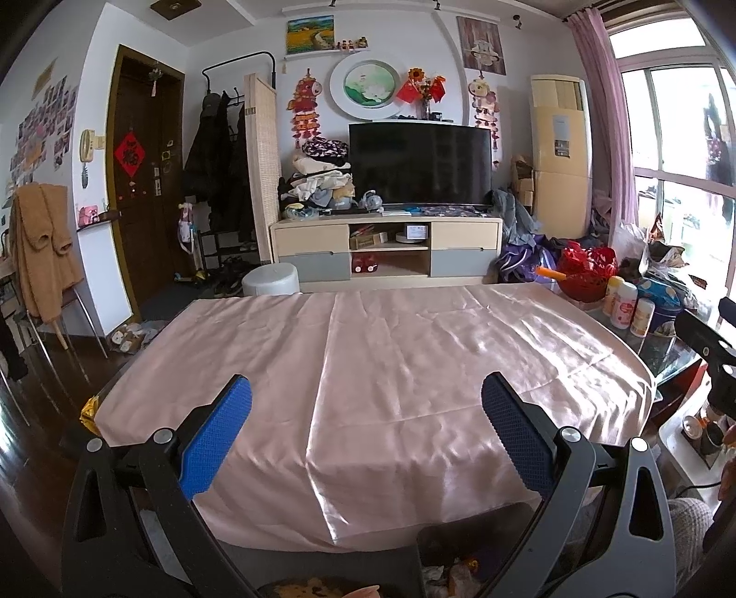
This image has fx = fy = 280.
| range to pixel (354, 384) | 40 centimetres. |
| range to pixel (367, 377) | 42 centimetres. |
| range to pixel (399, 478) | 28 centimetres. |
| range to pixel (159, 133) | 165 centimetres. |
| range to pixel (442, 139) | 181 centimetres. |
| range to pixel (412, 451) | 29 centimetres. |
